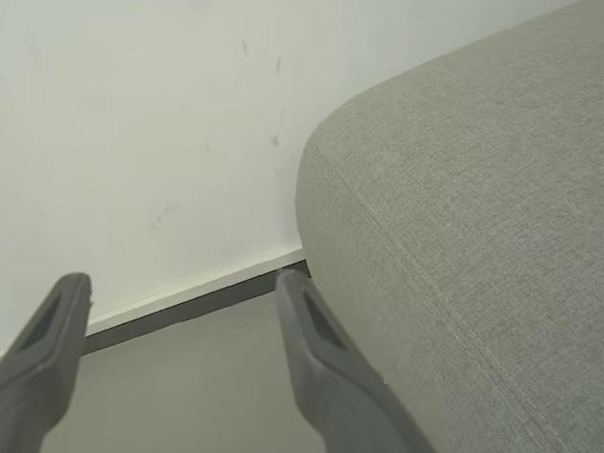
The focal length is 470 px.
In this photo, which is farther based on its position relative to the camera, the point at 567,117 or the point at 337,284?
the point at 337,284

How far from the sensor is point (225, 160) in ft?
2.125

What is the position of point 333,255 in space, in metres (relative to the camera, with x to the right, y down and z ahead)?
(0.026, 0.026, 0.423)

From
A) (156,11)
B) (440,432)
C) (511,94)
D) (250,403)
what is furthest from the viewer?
(250,403)

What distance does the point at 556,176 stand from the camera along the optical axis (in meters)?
0.304

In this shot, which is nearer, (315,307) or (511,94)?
(315,307)

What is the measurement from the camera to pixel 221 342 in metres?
0.717

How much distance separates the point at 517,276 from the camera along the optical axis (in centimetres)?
26.9

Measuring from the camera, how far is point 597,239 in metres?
0.262

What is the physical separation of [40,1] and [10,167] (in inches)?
8.40

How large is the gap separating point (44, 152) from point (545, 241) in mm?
564

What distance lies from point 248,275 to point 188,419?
0.238 m

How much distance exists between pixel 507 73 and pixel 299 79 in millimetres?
272

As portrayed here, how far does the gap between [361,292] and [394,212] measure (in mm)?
66

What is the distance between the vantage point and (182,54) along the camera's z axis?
0.567 m

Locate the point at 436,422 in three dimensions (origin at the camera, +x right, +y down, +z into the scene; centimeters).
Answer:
(7.7, 11.3, 27.9)

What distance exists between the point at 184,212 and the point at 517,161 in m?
0.460

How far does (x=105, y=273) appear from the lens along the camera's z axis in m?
0.685

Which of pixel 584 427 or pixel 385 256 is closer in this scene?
pixel 584 427

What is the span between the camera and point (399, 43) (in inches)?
24.90

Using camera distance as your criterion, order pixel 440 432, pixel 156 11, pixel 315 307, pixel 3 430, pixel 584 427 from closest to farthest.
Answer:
pixel 3 430 < pixel 315 307 < pixel 584 427 < pixel 440 432 < pixel 156 11

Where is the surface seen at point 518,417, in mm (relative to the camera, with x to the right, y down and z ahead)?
(100, 90, 232)

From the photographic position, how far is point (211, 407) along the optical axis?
63.0cm
